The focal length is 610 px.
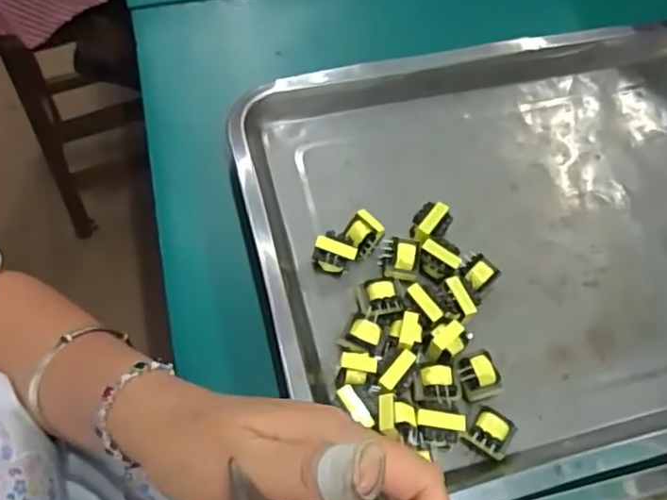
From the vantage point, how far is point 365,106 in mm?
425

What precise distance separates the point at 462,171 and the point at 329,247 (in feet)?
0.380

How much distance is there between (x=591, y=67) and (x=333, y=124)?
20.3 cm

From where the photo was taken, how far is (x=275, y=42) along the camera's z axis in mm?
466

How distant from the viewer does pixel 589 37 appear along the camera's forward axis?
458 mm

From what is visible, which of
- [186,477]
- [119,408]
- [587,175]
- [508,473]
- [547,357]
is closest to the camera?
[186,477]

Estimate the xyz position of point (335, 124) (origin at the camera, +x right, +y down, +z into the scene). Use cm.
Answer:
(0.1, -8.6, 42.0)

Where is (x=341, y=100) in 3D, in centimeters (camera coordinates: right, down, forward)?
(0.6, -10.3, 42.0)

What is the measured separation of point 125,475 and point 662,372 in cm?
34.0

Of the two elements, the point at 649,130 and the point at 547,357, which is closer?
the point at 547,357

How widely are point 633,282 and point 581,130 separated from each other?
11.9cm

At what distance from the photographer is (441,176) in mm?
406

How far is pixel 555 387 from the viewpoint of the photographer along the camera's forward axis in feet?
1.131

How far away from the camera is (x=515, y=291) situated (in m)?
0.372

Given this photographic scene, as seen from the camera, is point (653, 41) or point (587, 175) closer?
point (587, 175)

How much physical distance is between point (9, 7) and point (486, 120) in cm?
65.1

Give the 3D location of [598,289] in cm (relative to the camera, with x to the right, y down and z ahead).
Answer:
(16.4, 2.4, 37.9)

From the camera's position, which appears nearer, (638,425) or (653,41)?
(638,425)

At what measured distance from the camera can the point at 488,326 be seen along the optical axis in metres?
0.357

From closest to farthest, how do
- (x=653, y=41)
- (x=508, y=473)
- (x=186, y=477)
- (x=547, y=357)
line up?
(x=186, y=477), (x=508, y=473), (x=547, y=357), (x=653, y=41)

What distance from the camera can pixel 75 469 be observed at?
38.4cm

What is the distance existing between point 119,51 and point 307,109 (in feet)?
3.011

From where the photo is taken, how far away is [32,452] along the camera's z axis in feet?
0.998
